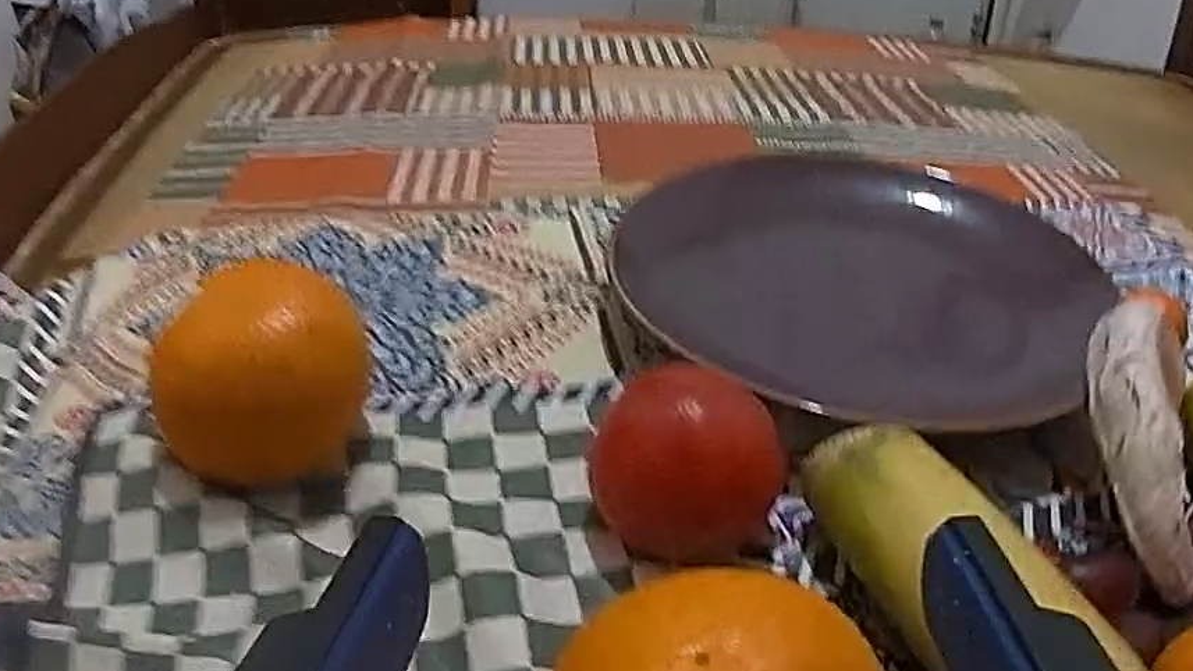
If the peeled pomelo segment and the red tomato at (686, 464) were accidentally swapped, on which side of the peeled pomelo segment would the red tomato at (686, 464) then be, right or left? Answer in JSON.
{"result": "right"}
After the red tomato at (686, 464) and the peeled pomelo segment trade places, the peeled pomelo segment ends up on which side of where it started in the image, right or left? Answer in JSON.
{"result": "left"}
Using clock directions with 12 straight ahead, is the purple plate at (858, 281) nearer 9 o'clock or 3 o'clock for someone behind the camera facing the same way? Answer in JSON.
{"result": "3 o'clock"}
